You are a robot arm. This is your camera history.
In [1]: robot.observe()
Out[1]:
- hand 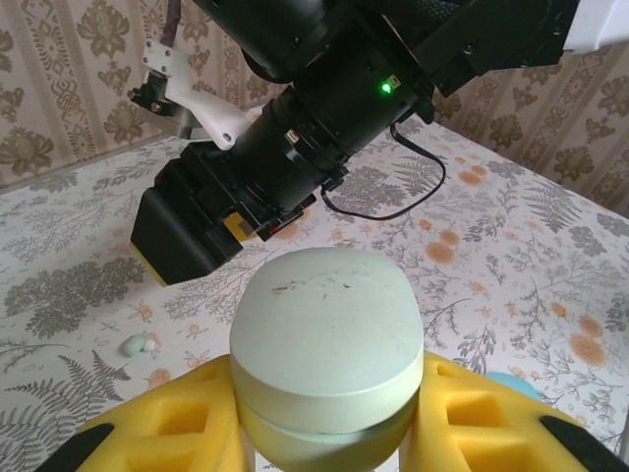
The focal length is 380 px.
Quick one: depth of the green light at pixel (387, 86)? 19.3 cm
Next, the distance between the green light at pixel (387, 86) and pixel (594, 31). 9.5 cm
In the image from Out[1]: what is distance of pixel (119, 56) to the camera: 54.0 cm
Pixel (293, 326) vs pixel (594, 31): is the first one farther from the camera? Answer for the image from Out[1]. No
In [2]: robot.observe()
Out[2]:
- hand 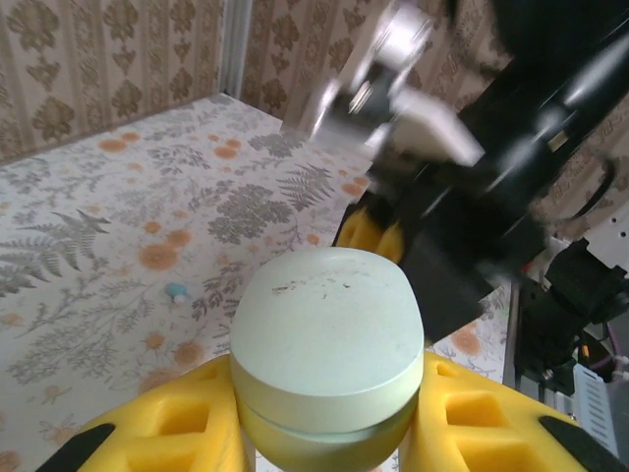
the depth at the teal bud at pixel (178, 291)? 42.8 cm
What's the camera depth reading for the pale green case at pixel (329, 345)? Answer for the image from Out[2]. 6.8 cm
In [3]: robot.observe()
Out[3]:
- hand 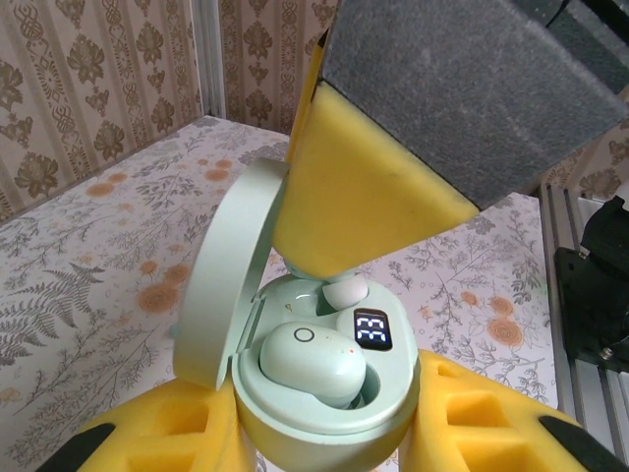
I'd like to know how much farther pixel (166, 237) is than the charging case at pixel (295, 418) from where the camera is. 45.7 cm
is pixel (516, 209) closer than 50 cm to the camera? No
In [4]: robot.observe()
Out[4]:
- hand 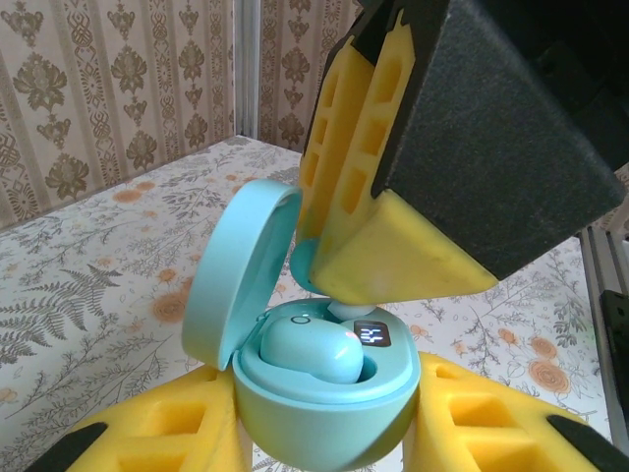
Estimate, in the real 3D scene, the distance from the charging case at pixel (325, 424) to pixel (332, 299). 4.2 cm
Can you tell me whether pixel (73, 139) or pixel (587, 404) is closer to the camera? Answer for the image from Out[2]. Pixel (587, 404)
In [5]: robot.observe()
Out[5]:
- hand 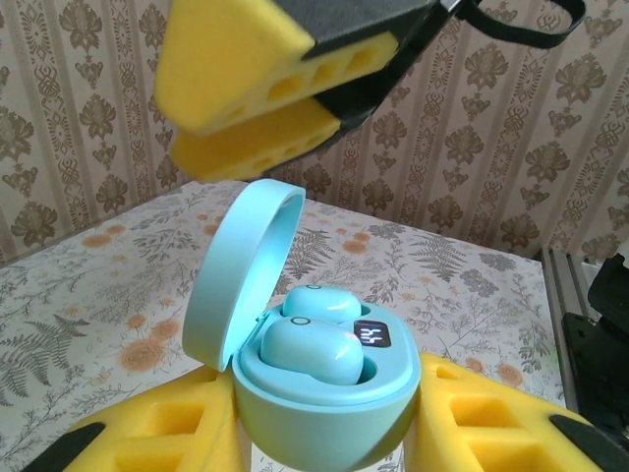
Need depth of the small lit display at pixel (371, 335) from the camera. 8.7 cm
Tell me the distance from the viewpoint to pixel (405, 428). 7.5 cm
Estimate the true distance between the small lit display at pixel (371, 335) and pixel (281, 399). 2.9 cm
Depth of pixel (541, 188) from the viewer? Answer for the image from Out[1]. 68.6 cm
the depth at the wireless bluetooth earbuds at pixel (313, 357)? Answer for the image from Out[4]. 7.0 cm
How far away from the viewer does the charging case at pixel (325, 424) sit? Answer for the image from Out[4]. 6.4 cm
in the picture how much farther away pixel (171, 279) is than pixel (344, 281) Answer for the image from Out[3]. 36.6 cm
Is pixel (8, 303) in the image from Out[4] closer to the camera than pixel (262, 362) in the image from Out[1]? No
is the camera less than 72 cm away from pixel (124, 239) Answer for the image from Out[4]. Yes
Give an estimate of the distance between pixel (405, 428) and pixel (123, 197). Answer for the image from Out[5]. 75.9 cm
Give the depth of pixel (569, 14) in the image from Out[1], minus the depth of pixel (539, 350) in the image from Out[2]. -32.8 cm
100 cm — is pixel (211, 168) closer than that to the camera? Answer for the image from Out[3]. Yes
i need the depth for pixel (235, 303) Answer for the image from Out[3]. 6.4 cm
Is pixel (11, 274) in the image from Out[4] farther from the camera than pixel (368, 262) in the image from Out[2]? Yes
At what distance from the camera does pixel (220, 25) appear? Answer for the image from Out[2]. 82.9 cm
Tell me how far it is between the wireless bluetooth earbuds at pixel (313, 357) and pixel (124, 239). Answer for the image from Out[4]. 50.3 cm
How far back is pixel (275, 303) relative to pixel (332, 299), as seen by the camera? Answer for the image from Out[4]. 33.1 cm
